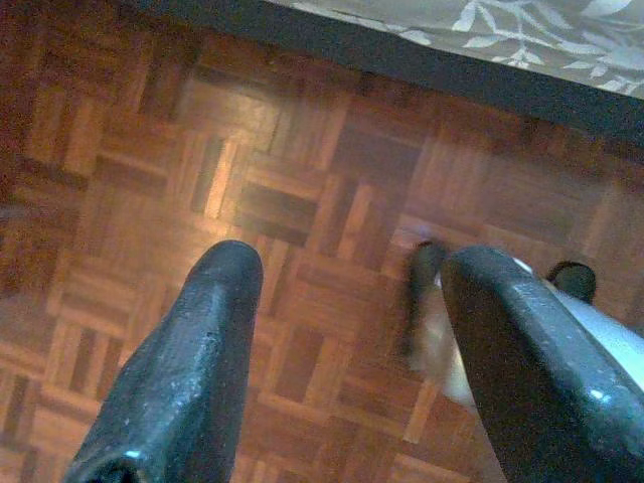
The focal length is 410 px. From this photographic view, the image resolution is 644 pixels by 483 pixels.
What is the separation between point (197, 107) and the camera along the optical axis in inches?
25.92

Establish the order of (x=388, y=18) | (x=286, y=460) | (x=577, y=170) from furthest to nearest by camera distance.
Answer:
(x=286, y=460) → (x=577, y=170) → (x=388, y=18)

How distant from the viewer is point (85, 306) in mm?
711

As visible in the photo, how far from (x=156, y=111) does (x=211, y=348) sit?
69.9 centimetres

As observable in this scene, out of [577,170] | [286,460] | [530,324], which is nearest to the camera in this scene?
[530,324]

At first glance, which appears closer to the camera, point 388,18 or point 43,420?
point 388,18

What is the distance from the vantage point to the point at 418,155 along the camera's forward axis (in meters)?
0.636

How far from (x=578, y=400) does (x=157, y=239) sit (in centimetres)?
71.1

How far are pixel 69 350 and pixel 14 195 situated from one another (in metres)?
0.290

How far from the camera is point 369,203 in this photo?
646mm

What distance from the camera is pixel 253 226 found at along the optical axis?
2.180ft

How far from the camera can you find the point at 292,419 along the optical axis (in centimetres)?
69.9

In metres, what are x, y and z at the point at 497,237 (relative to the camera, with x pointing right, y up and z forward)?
(0.274, 0.008, 0.643)

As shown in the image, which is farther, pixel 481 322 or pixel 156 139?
pixel 156 139

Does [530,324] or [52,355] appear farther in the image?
[52,355]

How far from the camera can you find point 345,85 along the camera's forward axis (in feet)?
2.070

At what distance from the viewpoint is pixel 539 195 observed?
63.6cm

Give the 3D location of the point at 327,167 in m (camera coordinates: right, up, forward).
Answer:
(0.002, 0.120, 0.645)

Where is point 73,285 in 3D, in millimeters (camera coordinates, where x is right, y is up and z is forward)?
(-447, -74, 708)

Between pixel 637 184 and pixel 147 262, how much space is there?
815 millimetres

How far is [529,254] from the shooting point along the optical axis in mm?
645

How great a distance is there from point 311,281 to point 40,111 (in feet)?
1.784

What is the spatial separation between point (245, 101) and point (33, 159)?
0.382 m
